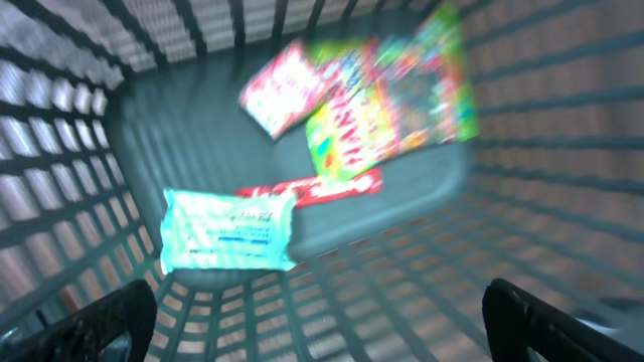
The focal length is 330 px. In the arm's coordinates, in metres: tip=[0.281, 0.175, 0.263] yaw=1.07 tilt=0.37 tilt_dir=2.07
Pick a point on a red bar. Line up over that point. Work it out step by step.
Red bar: at (313, 188)
Where the gripper would land: (271, 179)
Error right in the picture ~ 0.042 m
Error up in the picture ~ -0.009 m
Picture right, in the arm's axes = (cos(yaw), sin(yaw)) = (cos(1.07), sin(1.07)) = (0.480, 0.877)
Picture up, in the arm's axes = (-sin(yaw), cos(yaw)) = (-0.877, 0.480)
Move = error right * picture right + error up * picture up = 0.042 * (0.480, 0.877) + (-0.009) * (-0.877, 0.480) = (0.028, 0.033) m
Target = tip + move = (0.281, 0.175) + (0.028, 0.033) = (0.309, 0.208) m
Distance to move = sqrt(0.028**2 + 0.033**2) = 0.043 m
Lined up to begin with (within 0.02 m)? 0.043 >= 0.02, so no
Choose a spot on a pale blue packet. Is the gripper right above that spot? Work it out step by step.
Pale blue packet: at (229, 231)
Where the gripper would land: (271, 179)
Error right in the picture ~ -0.041 m
Error up in the picture ~ -0.048 m
Picture right, in the arm's axes = (cos(yaw), sin(yaw)) = (cos(1.07), sin(1.07)) = (0.480, 0.877)
Picture up, in the arm's axes = (-sin(yaw), cos(yaw)) = (-0.877, 0.480)
Move = error right * picture right + error up * picture up = -0.041 * (0.480, 0.877) + (-0.048) * (-0.877, 0.480) = (0.022, -0.059) m
Target = tip + move = (0.281, 0.175) + (0.022, -0.059) = (0.303, 0.116) m
Distance to move = sqrt(0.022**2 + (-0.059)**2) = 0.063 m
Lined up (within 0.02 m)? 0.063 >= 0.02, so no
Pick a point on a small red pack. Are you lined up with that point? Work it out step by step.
Small red pack: at (284, 88)
Where the gripper would land: (271, 179)
Error right in the picture ~ 0.012 m
Error up in the picture ~ 0.089 m
Picture right, in the arm's axes = (cos(yaw), sin(yaw)) = (cos(1.07), sin(1.07)) = (0.480, 0.877)
Picture up, in the arm's axes = (-sin(yaw), cos(yaw)) = (-0.877, 0.480)
Move = error right * picture right + error up * picture up = 0.012 * (0.480, 0.877) + 0.089 * (-0.877, 0.480) = (-0.072, 0.053) m
Target = tip + move = (0.281, 0.175) + (-0.072, 0.053) = (0.209, 0.228) m
Distance to move = sqrt((-0.072)**2 + 0.053**2) = 0.089 m
Lined up (within 0.02 m)? 0.089 >= 0.02, so no
